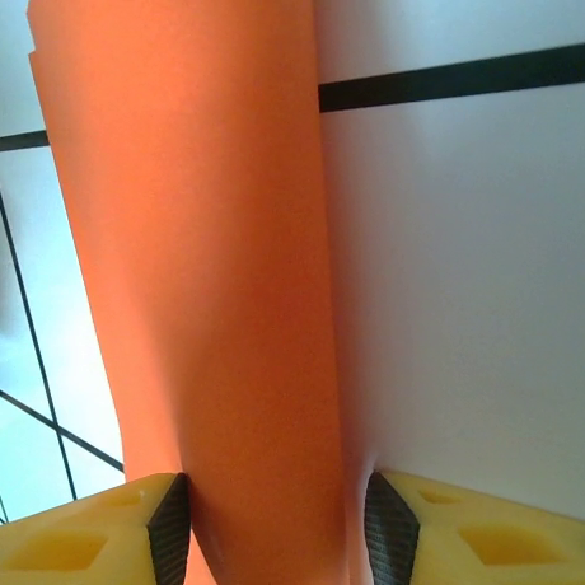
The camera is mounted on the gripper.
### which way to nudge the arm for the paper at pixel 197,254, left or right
left

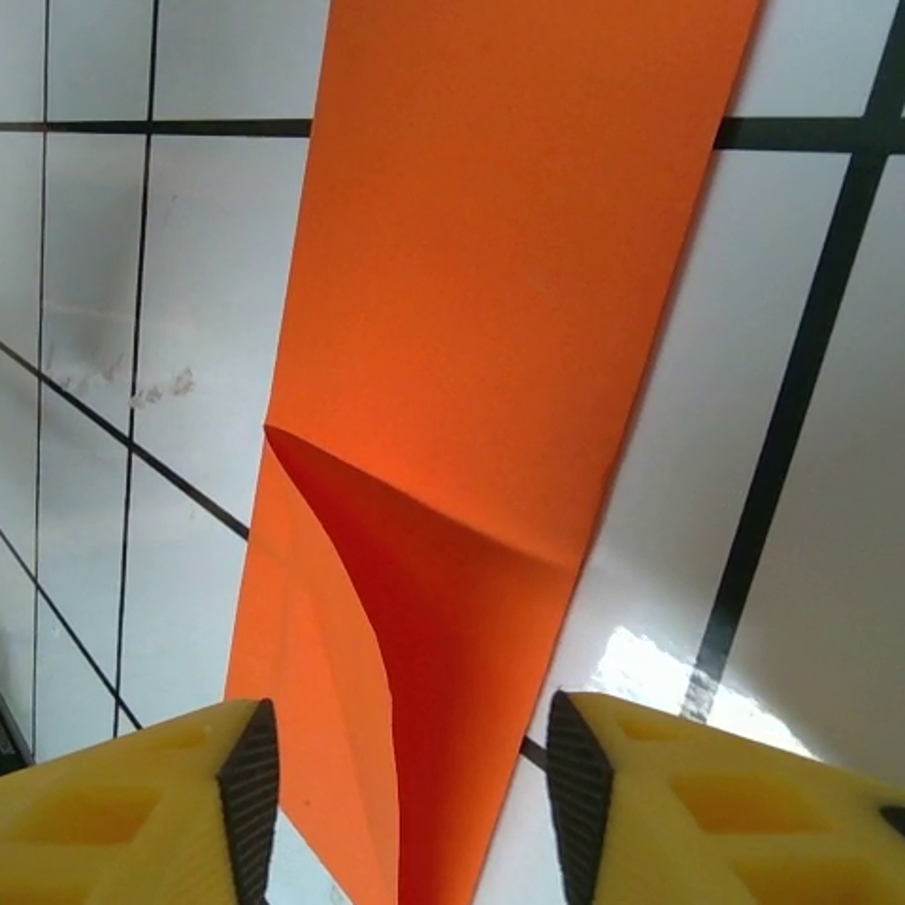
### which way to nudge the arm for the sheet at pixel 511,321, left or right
right

